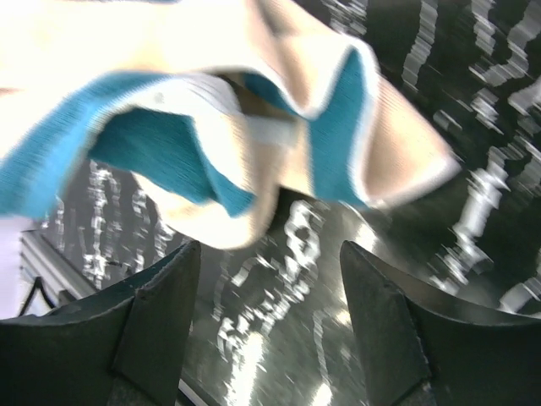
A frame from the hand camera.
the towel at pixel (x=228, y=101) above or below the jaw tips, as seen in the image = above
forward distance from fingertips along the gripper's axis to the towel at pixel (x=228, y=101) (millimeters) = 68
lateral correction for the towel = left
